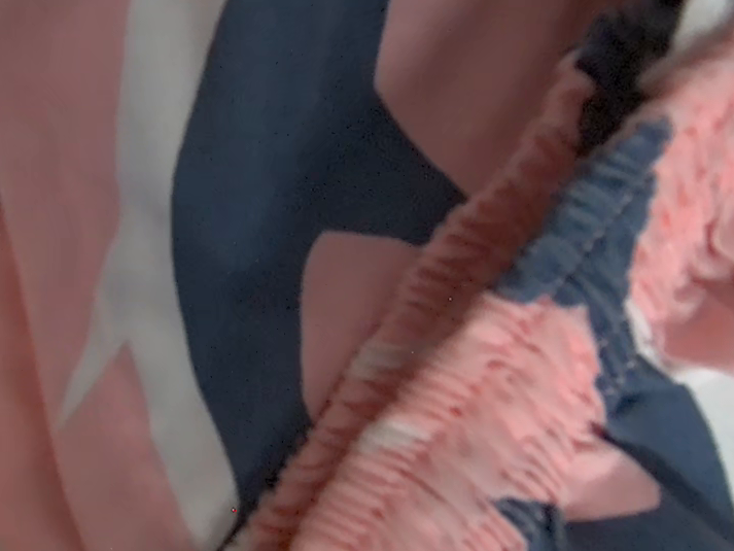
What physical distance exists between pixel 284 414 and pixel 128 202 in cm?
3.3

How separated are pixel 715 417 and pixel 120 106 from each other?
91 mm

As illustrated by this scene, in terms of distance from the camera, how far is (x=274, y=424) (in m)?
0.090

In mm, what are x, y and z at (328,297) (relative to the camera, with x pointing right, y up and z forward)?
(-6, -3, 93)

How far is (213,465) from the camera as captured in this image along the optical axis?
86mm

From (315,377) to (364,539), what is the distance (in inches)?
0.81

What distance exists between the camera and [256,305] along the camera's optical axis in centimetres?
8.9

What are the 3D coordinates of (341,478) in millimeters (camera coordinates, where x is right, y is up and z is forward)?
(-4, -25, 88)

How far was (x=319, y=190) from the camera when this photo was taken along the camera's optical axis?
0.299ft

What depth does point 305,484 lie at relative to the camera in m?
0.089

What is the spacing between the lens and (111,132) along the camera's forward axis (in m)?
0.076

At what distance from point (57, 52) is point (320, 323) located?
0.044 m

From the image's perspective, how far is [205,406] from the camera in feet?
0.281

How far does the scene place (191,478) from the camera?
0.085 meters

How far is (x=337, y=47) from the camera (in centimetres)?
9.0

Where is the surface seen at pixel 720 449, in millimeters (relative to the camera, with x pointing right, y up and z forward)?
(49, -24, 109)
